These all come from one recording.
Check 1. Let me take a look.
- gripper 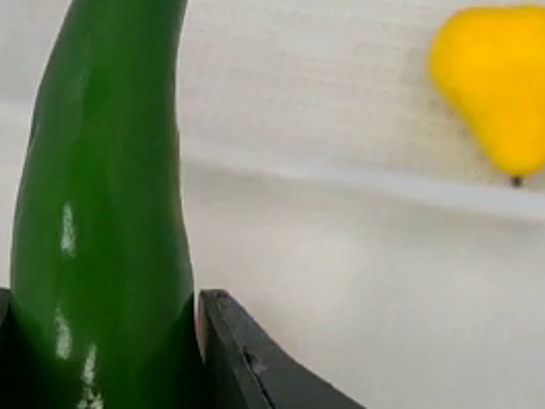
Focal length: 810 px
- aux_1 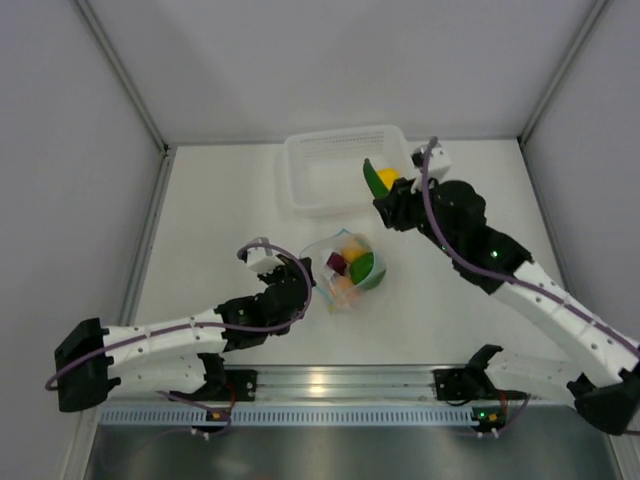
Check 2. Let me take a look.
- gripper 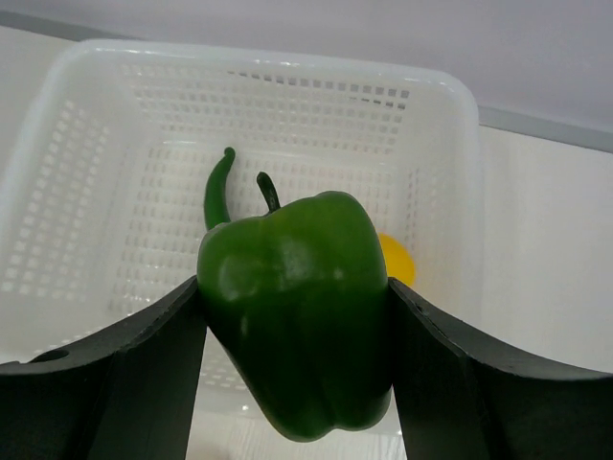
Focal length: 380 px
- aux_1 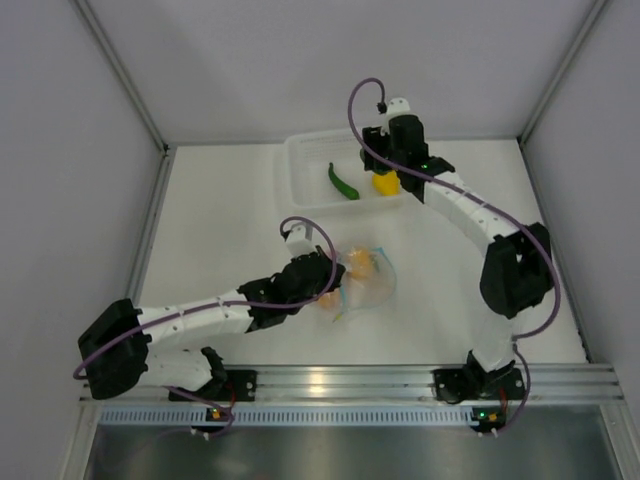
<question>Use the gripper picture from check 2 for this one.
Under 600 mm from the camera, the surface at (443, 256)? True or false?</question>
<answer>True.</answer>
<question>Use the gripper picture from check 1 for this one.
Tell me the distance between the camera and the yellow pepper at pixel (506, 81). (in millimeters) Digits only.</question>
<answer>426</answer>
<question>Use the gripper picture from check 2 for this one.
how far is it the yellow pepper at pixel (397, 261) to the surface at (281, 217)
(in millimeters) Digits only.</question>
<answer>178</answer>
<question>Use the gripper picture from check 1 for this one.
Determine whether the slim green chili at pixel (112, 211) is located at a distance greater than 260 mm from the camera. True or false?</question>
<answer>False.</answer>
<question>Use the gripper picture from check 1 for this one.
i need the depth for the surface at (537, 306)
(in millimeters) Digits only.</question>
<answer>446</answer>
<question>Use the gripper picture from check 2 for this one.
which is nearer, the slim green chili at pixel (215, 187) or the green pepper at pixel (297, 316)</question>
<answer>green pepper</answer>
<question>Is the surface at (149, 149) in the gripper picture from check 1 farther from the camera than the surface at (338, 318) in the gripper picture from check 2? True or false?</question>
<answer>True.</answer>
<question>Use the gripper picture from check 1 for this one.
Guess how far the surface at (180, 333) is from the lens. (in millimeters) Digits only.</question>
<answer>130</answer>
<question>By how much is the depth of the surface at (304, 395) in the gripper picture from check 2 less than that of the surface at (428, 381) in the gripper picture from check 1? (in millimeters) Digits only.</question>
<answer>310</answer>
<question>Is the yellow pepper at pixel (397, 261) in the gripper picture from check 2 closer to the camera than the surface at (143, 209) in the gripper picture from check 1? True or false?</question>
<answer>False.</answer>
